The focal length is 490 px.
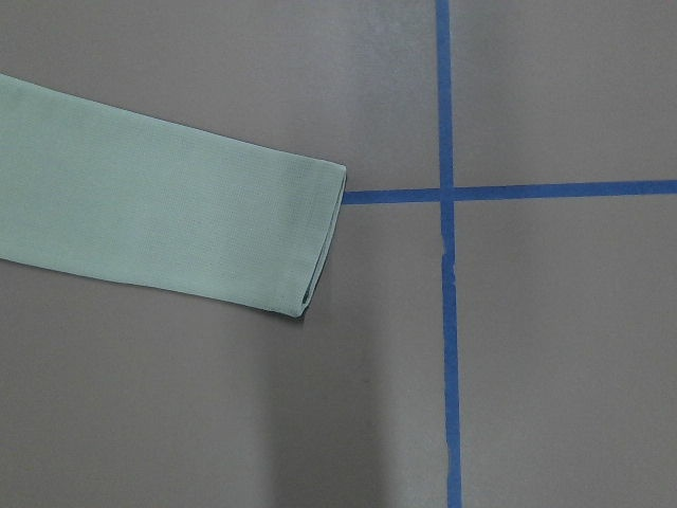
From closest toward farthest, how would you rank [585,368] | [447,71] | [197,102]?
[585,368] → [447,71] → [197,102]

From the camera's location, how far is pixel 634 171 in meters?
0.353

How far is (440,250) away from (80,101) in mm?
323

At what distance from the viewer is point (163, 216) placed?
395 millimetres

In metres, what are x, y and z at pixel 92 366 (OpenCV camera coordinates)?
(-0.199, 0.092, 0.393)

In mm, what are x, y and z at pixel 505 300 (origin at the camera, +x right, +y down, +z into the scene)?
(121, 35, 357)

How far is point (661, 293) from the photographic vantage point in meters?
0.344

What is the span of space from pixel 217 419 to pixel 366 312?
142mm

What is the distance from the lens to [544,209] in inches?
14.12

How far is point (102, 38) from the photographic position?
0.415m

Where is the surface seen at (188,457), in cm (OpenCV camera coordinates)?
(-11.7, 15.9, 37.8)

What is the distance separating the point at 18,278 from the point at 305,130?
0.269 metres

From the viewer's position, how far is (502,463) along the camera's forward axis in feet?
1.143

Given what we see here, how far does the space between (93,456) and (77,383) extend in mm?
59

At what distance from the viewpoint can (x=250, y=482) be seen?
37.0 centimetres

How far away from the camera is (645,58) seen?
0.358 metres

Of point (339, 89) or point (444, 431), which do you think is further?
point (339, 89)

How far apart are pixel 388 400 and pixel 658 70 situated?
0.313 metres

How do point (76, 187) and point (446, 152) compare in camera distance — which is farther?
point (76, 187)

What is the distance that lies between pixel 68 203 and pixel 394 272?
275 millimetres

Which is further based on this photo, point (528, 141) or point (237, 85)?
point (237, 85)

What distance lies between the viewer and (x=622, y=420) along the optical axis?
1.118 feet

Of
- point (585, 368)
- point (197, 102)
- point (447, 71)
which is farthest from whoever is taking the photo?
point (197, 102)
